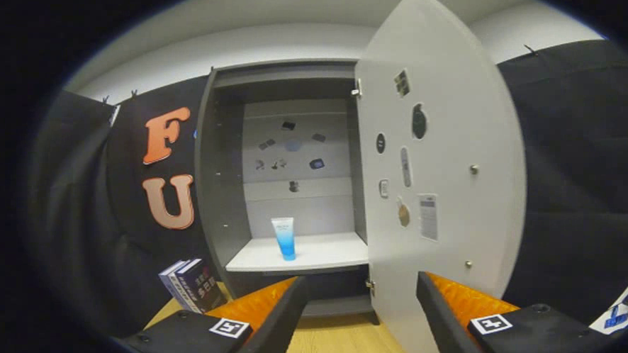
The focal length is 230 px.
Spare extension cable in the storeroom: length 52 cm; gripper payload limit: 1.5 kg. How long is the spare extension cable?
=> 52 cm
Distance of the smooth cabinet shelf at [322, 253] from the lens? Roughly is fine. Say it as you would aloud.
=> Fifty-eight centimetres
Which one is less deep in the scene, the point at [263, 326] or the point at [439, 96]?
=> The point at [263, 326]
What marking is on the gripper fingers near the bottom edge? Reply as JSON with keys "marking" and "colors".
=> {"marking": "square fiducial-style tag", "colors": ["black", "white"]}
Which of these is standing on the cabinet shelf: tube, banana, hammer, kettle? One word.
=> Tube
What's the camera's distance to the tapered tube at [284, 237]? Roughly is fine. Say it as you would aloud.
=> Fifty-three centimetres
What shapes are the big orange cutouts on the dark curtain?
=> Letters F and U
